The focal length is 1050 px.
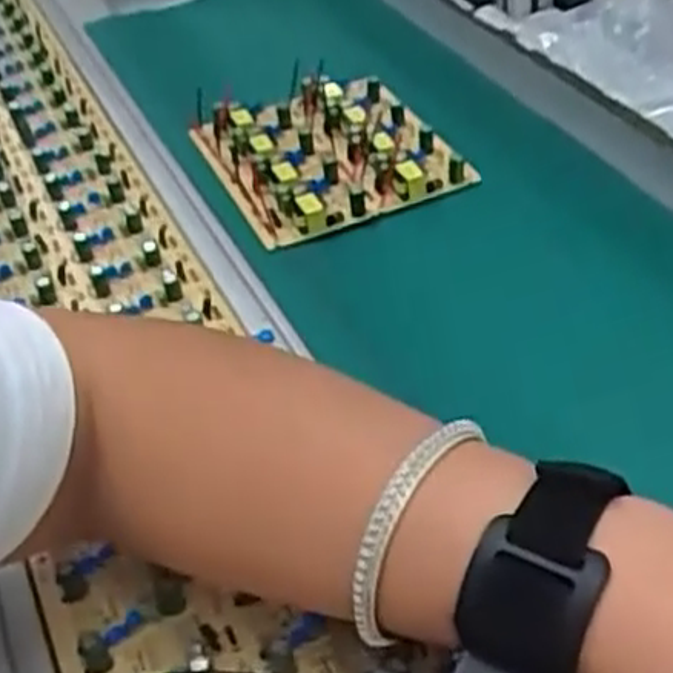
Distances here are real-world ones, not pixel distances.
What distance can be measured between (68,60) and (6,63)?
0.05m

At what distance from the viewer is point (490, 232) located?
1.858 feet

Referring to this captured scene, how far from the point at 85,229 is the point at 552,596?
39.7 cm

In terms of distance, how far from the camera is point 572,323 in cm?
58.9

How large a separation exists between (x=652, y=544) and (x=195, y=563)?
146 mm

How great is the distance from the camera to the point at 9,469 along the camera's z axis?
298 millimetres

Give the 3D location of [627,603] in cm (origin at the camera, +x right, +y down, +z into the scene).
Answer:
(7.3, 6.7, 26.3)

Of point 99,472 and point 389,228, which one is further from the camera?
point 389,228

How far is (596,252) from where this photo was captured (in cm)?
56.4

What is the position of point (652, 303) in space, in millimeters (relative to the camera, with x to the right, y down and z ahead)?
(173, -18, 569)

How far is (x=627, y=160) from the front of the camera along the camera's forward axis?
518mm

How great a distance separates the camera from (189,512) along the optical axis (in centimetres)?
33.3

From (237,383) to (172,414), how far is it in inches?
0.88

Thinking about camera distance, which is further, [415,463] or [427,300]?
[427,300]

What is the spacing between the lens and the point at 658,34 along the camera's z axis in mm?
778

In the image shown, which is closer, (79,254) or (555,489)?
(555,489)

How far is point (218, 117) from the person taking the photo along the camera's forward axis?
2.071 feet

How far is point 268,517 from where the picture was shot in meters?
0.33

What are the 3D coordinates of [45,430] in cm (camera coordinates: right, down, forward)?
(-8.4, 2.7, 30.5)

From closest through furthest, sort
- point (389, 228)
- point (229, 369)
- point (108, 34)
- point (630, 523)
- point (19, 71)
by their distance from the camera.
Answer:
point (630, 523) < point (229, 369) < point (389, 228) < point (19, 71) < point (108, 34)

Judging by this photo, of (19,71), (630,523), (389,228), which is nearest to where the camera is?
(630,523)

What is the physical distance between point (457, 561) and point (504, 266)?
30.2cm

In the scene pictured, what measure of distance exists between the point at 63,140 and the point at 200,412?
0.41 meters
